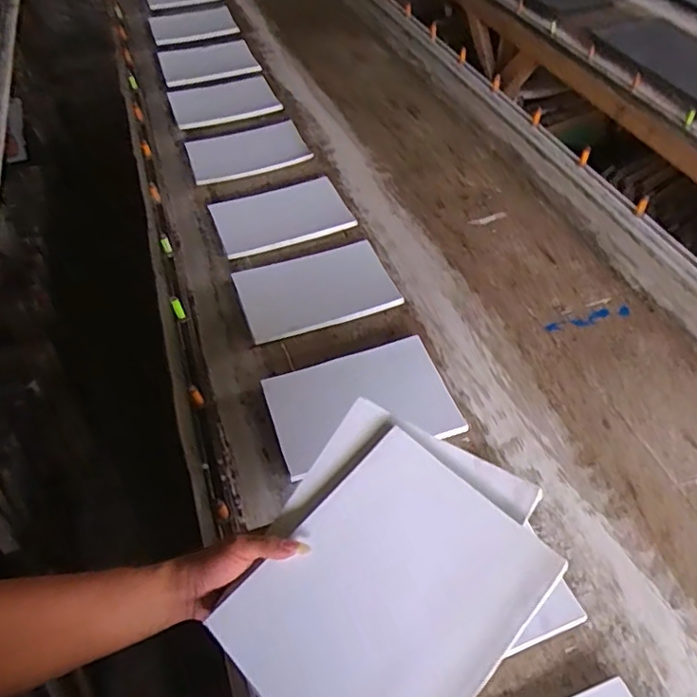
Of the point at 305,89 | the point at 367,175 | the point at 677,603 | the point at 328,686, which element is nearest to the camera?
the point at 328,686

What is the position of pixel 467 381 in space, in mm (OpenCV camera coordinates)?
(184, 50, 873)

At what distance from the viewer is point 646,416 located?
32.62 inches

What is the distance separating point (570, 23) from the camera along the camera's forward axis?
167.1 centimetres

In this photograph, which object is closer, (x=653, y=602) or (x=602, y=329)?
(x=653, y=602)

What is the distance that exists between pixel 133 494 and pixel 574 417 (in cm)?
102.0

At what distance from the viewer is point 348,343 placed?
3.044 feet

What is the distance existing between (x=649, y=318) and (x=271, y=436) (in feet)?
2.143

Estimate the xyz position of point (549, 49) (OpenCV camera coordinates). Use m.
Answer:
(0.644, -0.959, 1.787)

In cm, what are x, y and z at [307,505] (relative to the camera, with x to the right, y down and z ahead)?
(-4.3, 16.3, 59.5)

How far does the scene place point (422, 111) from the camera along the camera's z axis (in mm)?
1353

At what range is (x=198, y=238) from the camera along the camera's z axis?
1.099 metres

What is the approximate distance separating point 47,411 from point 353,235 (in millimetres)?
858

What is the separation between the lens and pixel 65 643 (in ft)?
1.585

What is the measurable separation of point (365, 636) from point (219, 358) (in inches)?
19.19

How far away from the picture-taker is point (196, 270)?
102.9cm

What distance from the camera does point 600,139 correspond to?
6.487 ft

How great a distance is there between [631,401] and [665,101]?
969mm

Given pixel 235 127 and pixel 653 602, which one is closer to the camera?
pixel 653 602

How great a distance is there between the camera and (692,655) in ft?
2.090

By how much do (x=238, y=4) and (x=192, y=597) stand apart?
1.744 meters

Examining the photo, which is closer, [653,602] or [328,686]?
[328,686]

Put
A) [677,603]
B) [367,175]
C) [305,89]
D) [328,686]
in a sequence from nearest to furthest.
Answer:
[328,686], [677,603], [367,175], [305,89]
